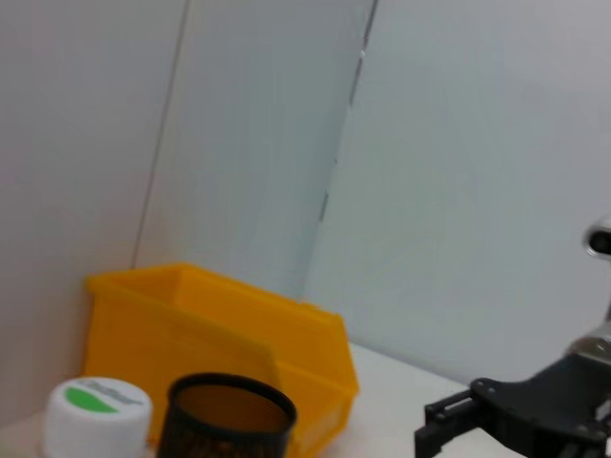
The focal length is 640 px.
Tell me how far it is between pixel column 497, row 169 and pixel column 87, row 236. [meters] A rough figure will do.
Approximately 0.55 m.
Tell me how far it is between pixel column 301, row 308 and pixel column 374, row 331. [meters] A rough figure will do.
Approximately 0.35 m.
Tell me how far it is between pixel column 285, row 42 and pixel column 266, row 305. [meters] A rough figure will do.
Approximately 0.30 m.
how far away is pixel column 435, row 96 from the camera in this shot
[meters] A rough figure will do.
Approximately 0.88 m.
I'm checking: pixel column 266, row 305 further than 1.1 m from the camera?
No.
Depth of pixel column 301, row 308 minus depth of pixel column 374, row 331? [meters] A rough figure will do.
Approximately -0.33 m.
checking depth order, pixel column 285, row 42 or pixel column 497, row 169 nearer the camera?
Pixel column 285, row 42.
